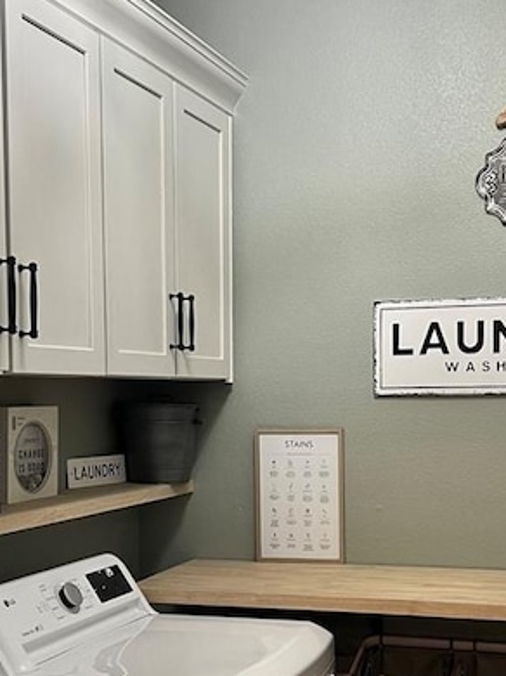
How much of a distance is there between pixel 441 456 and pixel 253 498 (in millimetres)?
567

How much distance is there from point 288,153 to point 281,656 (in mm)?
1496

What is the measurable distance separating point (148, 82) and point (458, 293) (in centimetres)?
98

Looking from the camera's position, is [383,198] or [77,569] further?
[383,198]

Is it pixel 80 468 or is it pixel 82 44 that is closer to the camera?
pixel 82 44

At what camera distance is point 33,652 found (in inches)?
90.0

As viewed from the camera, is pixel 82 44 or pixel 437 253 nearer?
pixel 82 44

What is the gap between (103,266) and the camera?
2540mm

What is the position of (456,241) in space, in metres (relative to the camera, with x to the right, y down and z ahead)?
(0.56, -0.26, 3.03)

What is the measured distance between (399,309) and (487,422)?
15.5 inches

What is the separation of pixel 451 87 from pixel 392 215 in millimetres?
374

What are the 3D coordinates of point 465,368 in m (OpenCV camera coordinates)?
(0.58, 0.08, 2.99)

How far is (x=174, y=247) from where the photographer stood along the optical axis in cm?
288

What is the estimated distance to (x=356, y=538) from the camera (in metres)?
3.10

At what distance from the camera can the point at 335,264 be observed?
124 inches

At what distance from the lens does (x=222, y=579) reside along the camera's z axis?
9.54 feet

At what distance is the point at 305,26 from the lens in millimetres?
3206

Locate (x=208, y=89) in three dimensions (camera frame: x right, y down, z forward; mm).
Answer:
(-116, -667, 3090)

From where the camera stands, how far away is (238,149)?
3.26 metres

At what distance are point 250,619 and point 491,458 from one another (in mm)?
816

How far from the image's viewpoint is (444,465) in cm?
302
